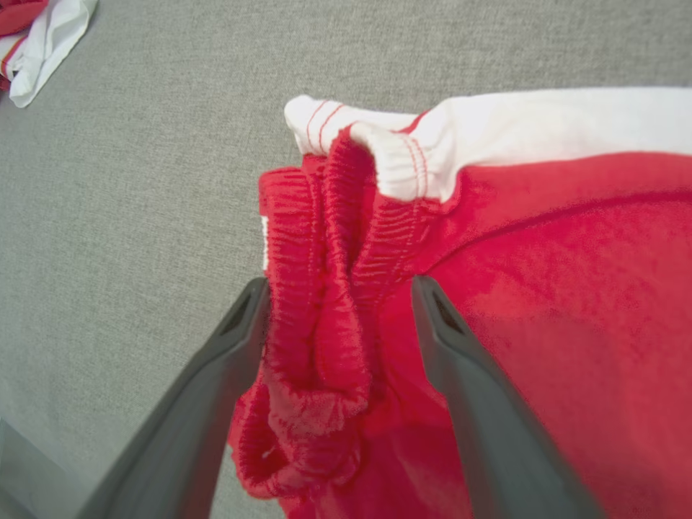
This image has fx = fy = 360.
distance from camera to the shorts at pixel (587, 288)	4.4 inches.
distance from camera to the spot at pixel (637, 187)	4.2 inches.
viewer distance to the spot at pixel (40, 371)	9.1 inches.
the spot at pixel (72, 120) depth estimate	9.4 inches.
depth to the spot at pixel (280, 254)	4.2 inches.
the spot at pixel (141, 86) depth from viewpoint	8.5 inches.
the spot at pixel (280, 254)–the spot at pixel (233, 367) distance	1.5 inches.
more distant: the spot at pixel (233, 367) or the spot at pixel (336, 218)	The spot at pixel (336, 218).
